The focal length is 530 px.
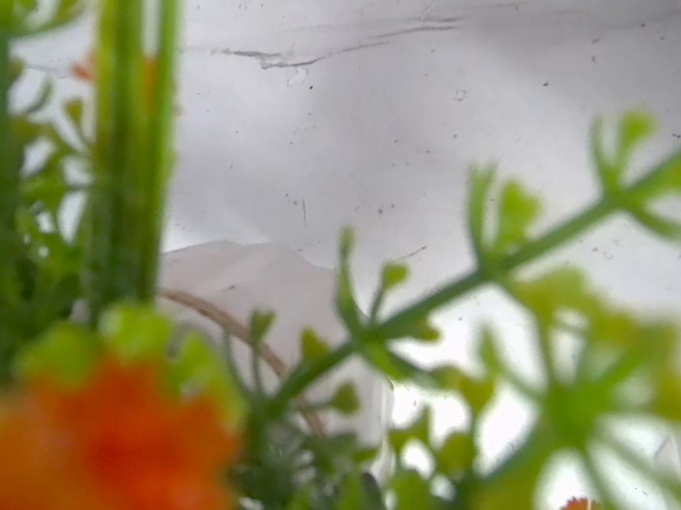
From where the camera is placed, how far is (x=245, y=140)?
0.846ft

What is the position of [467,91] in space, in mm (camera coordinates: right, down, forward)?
(53, -65, 219)

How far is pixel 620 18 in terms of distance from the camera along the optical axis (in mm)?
197

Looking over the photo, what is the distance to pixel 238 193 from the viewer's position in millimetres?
264

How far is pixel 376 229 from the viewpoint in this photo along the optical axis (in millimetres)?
242

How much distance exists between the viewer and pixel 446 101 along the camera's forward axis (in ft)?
0.73

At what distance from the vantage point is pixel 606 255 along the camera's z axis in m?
0.21

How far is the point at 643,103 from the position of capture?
0.654 ft

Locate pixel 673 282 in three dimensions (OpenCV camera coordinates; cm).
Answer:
(12.5, 0.8, 20.6)

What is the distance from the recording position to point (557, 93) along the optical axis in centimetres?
20.8

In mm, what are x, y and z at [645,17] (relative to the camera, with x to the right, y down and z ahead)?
(113, -83, 194)

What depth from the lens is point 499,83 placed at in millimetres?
214
